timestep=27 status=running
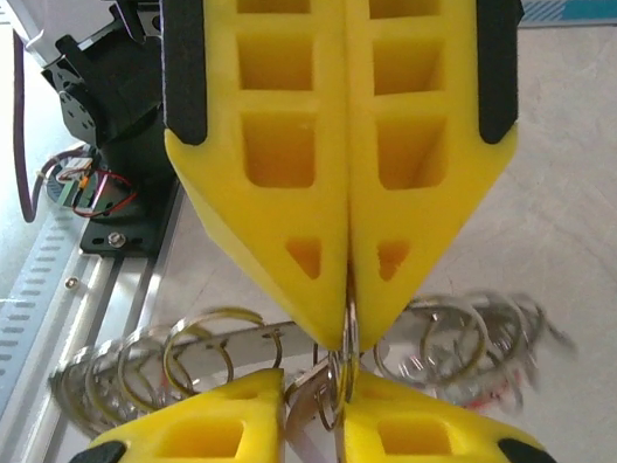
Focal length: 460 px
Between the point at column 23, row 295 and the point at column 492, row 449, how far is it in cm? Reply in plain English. Measured in 3D, the distance from the point at column 492, row 449 to the point at column 23, row 295 is 41 centimetres.
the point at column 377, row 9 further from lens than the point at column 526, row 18 nope
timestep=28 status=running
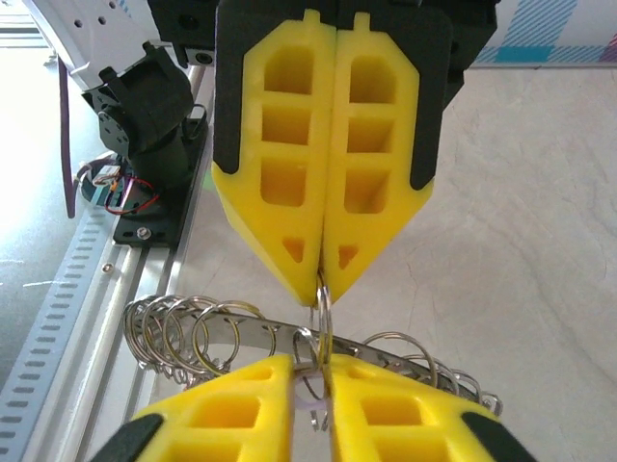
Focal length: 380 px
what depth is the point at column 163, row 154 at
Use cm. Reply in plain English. The estimated depth of the point at column 163, row 154 from the camera is 39 centimetres.
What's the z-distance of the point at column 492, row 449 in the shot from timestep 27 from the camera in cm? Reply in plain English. The z-distance from the camera to the point at column 492, row 449 in the shot from timestep 27 is 6 centimetres.
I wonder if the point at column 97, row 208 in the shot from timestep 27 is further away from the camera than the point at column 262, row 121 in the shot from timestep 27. yep
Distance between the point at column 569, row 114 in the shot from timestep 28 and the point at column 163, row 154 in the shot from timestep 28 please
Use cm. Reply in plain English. The direct distance between the point at column 569, row 114 in the shot from timestep 28 and the point at column 163, row 154 in the shot from timestep 28 works out to 52 centimetres.
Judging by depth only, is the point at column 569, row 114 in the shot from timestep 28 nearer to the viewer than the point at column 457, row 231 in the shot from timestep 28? nope
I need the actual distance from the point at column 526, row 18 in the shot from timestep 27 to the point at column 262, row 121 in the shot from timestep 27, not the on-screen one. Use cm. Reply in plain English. Between the point at column 526, row 18 in the shot from timestep 27 and the point at column 262, row 121 in the shot from timestep 27, the distance is 70 centimetres.
